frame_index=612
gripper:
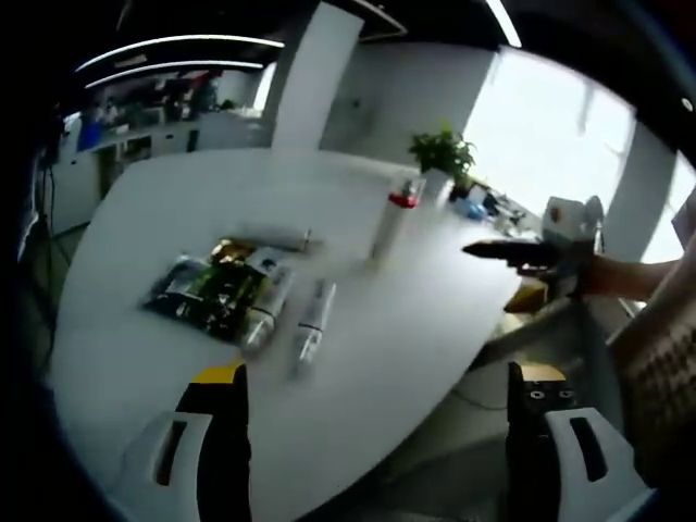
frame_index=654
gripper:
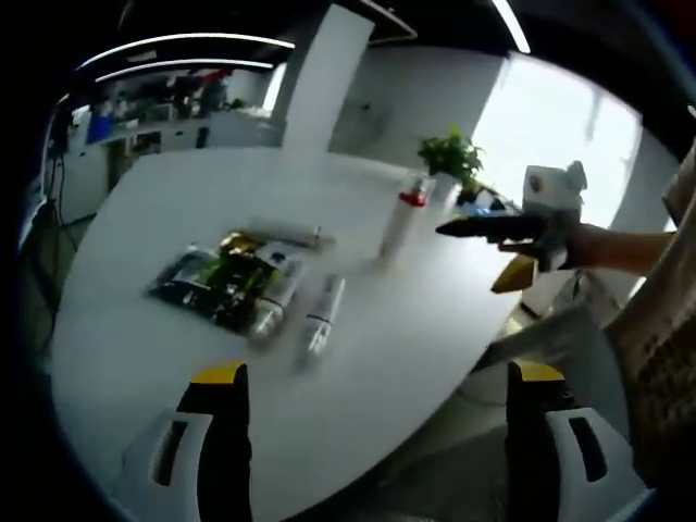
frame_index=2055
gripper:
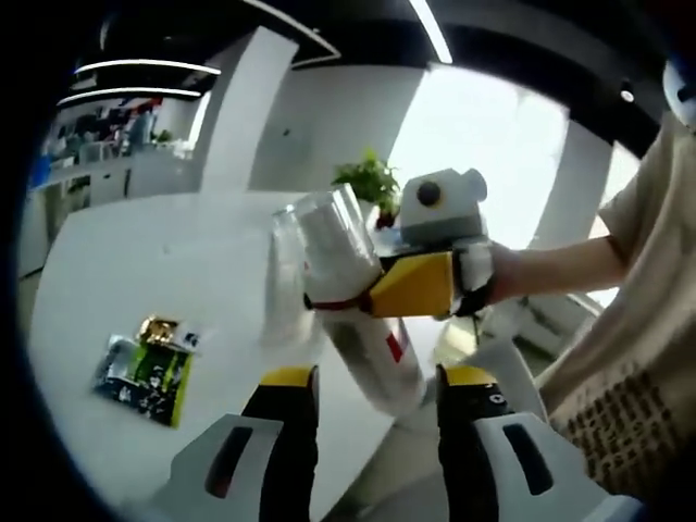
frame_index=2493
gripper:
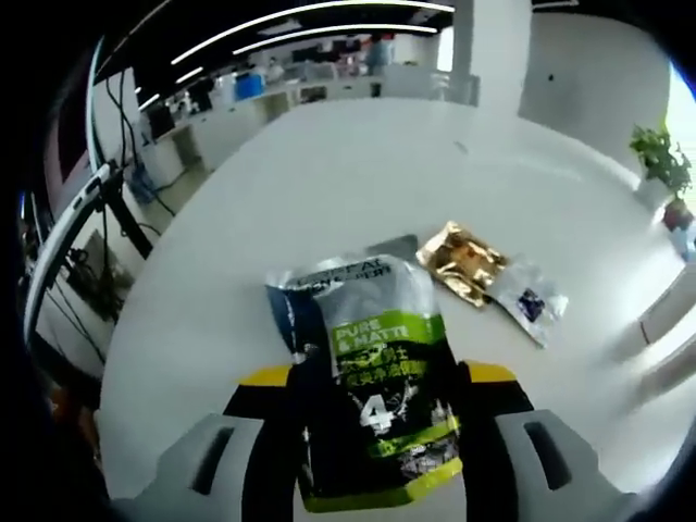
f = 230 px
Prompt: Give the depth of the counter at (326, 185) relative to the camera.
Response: Seen from the camera, the counter at (326, 185) lies at a depth of 254mm.

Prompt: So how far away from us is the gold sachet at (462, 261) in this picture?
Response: The gold sachet at (462, 261) has a depth from the camera of 172mm.

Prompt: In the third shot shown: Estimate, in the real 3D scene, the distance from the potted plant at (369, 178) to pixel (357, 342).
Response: Straight-line distance, the potted plant at (369, 178) to pixel (357, 342): 1035mm.

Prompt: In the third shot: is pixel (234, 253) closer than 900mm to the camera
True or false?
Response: true

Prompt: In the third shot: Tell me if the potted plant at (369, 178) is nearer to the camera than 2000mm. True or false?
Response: true

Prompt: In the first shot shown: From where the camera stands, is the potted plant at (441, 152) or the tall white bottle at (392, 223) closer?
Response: Of the potted plant at (441, 152) and the tall white bottle at (392, 223), the camera is closer to the tall white bottle.

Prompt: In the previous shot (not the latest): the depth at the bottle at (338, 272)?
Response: The distance from the camera to the bottle at (338, 272) is 82mm.

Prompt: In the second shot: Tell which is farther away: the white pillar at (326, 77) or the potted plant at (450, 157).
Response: Of the white pillar at (326, 77) and the potted plant at (450, 157), the one farther from the camera is the white pillar.

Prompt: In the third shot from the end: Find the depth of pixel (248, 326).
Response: Along the camera's viewing axis, pixel (248, 326) is 214mm out.

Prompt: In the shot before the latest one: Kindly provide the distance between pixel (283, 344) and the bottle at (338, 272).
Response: A straight line from pixel (283, 344) to the bottle at (338, 272) would be 296mm long.

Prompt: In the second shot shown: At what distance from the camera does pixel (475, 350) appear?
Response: Along the camera's viewing axis, pixel (475, 350) is 294mm out.

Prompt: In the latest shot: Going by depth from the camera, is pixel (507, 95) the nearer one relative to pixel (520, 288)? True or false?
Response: false

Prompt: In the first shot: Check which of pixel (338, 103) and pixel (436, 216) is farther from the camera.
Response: Of pixel (338, 103) and pixel (436, 216), the one farther from the camera is pixel (338, 103).

